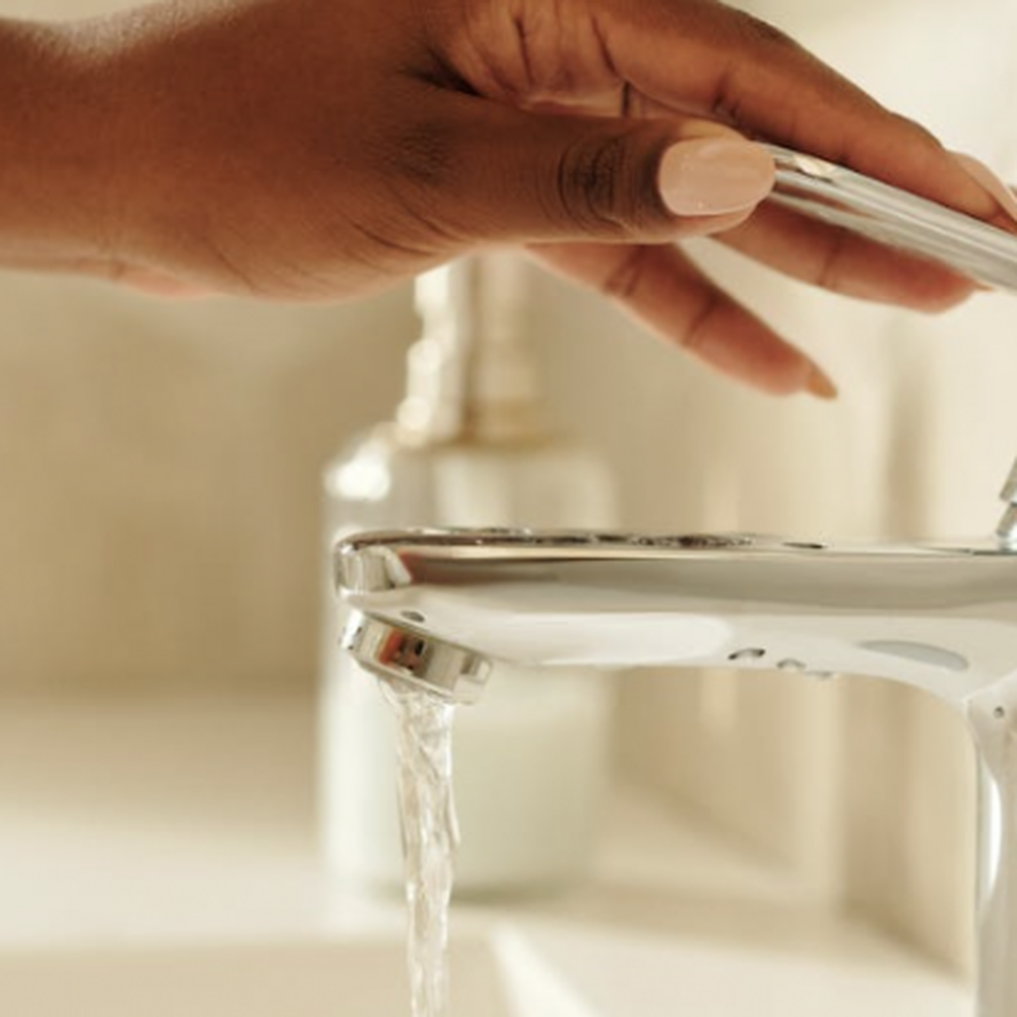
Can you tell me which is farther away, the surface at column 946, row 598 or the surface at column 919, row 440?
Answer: the surface at column 919, row 440
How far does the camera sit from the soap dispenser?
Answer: 870 mm
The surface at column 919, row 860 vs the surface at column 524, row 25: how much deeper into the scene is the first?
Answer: 225 mm
